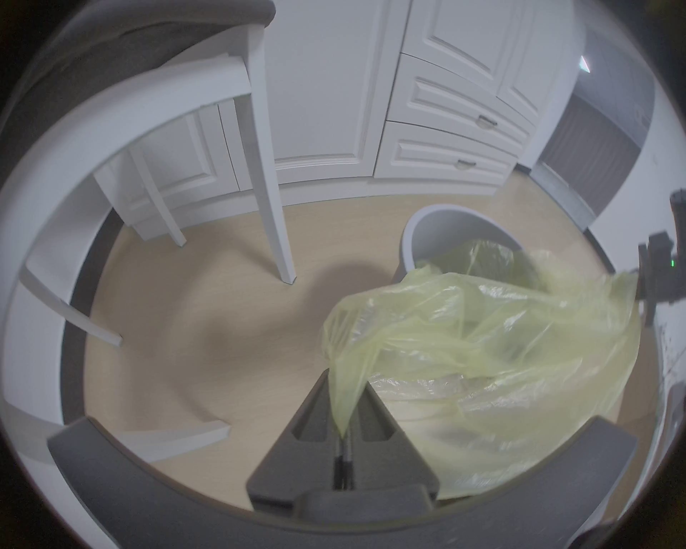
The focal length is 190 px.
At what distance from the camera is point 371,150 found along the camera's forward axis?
0.47 meters

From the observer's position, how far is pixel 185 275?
0.39 meters

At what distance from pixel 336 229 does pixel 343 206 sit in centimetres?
11.4

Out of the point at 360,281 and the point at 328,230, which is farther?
the point at 328,230

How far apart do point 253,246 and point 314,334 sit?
0.937ft

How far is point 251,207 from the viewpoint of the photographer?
1.697ft

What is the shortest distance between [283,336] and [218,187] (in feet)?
1.39

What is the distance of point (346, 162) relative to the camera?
484mm

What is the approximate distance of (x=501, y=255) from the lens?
0.19 metres

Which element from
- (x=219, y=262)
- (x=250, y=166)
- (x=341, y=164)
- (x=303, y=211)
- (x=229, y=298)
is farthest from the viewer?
(x=303, y=211)

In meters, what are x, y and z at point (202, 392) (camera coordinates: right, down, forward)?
(-0.264, 0.222, 0.259)

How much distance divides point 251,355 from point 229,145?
1.539 ft

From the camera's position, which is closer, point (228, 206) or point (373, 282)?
point (373, 282)

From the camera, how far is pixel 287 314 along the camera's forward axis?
0.37 metres

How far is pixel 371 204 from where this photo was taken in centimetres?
60.3

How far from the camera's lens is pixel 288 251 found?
0.34 meters

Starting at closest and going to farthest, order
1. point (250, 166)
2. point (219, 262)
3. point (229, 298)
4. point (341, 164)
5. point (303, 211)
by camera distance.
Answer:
1. point (250, 166)
2. point (229, 298)
3. point (219, 262)
4. point (341, 164)
5. point (303, 211)

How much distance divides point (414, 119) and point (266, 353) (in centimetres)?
68.7

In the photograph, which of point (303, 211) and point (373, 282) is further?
point (303, 211)

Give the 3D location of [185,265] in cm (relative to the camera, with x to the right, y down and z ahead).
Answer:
(-42.4, -2.7, 40.6)

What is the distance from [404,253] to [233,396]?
36.5cm

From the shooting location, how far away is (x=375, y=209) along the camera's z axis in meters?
0.59

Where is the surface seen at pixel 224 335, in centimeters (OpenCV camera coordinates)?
(-24.0, 12.2, 32.7)
